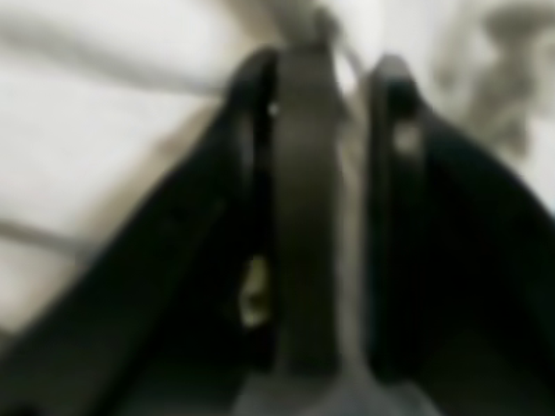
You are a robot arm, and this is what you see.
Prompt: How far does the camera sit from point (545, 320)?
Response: I'd say 0.066m.

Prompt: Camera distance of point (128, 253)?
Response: The depth is 0.081m.

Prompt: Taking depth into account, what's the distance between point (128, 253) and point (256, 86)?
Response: ~0.034m

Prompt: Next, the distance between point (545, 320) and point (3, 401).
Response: Approximately 0.045m.

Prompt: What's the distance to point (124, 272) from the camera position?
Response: About 0.078m from the camera.

